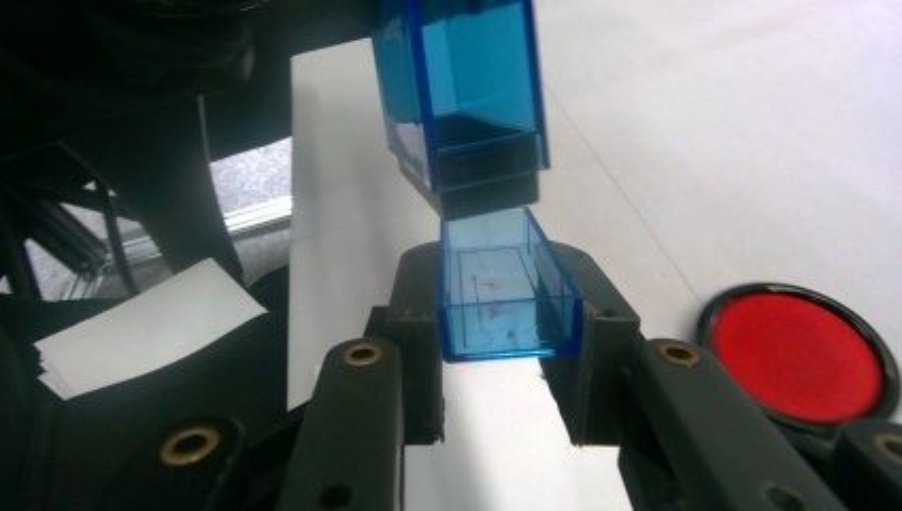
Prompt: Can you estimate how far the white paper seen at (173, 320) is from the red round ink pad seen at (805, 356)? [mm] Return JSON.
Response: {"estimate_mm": 326}

